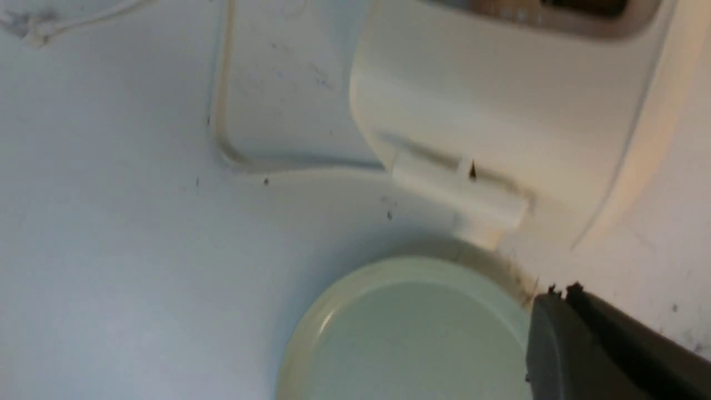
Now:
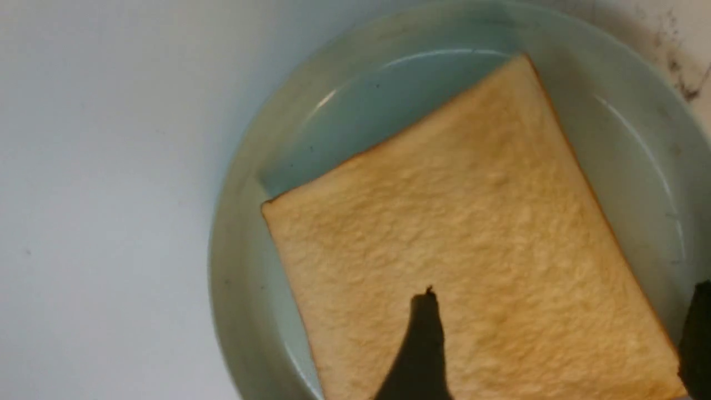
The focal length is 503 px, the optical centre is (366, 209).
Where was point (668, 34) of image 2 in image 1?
[512, 251]
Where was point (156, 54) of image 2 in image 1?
[217, 264]
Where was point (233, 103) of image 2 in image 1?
[270, 294]
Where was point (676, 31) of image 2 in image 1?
[516, 249]
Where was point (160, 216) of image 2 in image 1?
[227, 371]
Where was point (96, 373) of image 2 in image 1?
out of view
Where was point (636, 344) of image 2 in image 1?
out of view
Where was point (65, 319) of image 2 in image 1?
out of view
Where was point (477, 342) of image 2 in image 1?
out of view
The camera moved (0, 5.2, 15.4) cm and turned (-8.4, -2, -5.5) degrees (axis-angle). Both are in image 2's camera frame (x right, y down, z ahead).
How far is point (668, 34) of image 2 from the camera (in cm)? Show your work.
Same point in image 1: (512, 251)
Lens distortion: small
With the camera's turn undone = (512, 251) rotated by (8.4, 2, 5.5) degrees = (529, 192)
Parallax in y = 192 - 34 = 158 px
Pixels from centre = 192 - 209 = -17 px
Depth = (focal length * move down - pixels from centre * move ahead) / parallax = (503 * 5.2 - (-17) * 15.4) / 158 = (2615.6 - (-261.8)) / 158 = 2877.4 / 158 = 18.2 cm
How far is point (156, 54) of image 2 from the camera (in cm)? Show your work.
Same point in image 1: (217, 264)
Lens distortion: small
With the camera's turn undone = (217, 264) rotated by (8.4, 2, 5.5) degrees = (235, 176)
Parallax in y = 176 - 54 = 122 px
Pixels from centre = 176 - 209 = -33 px
Depth = (focal length * move down - pixels from centre * move ahead) / parallax = (503 * 5.2 - (-33) * 15.4) / 122 = (2615.6 - (-508.2)) / 122 = 3123.8 / 122 = 25.6 cm
